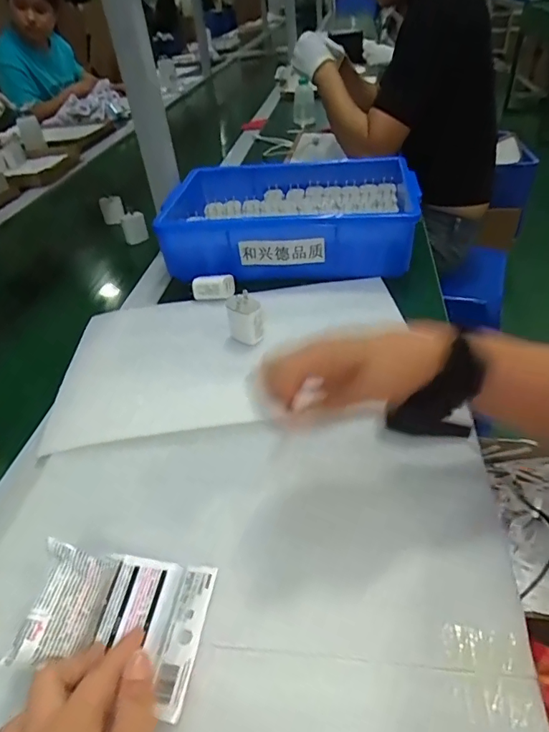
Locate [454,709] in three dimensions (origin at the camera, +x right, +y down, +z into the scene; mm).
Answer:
(109, 208, 286)

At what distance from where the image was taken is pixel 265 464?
0.415m

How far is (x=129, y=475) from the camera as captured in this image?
0.427m

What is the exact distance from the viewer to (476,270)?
4.321 feet

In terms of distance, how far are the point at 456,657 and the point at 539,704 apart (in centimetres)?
4.9

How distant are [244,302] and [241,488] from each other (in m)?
0.232

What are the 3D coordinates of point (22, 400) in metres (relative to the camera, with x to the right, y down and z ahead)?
(-0.558, 0.077, 1.047)

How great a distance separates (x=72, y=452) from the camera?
45.8 centimetres

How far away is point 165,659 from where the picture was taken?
1.038 feet

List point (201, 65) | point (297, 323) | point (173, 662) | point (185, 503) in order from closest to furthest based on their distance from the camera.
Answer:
point (173, 662), point (185, 503), point (297, 323), point (201, 65)

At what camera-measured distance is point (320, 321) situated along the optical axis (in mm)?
630

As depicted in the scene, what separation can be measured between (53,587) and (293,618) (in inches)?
6.54

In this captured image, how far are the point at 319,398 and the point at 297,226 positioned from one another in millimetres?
384

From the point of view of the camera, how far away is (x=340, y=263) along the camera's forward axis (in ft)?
2.179

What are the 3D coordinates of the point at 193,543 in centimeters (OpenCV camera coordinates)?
(-6.5, 14.3, 38.0)

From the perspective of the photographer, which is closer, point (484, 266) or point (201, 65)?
point (484, 266)

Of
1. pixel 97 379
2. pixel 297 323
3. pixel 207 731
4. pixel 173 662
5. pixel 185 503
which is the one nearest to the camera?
pixel 207 731

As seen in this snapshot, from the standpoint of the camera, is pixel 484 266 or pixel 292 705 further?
pixel 484 266

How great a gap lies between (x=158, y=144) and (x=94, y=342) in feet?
1.137

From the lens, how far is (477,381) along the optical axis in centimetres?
34.4

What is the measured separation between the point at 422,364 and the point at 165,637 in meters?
0.261

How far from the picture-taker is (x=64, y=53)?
6.024 ft

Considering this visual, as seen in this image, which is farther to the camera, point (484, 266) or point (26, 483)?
point (484, 266)
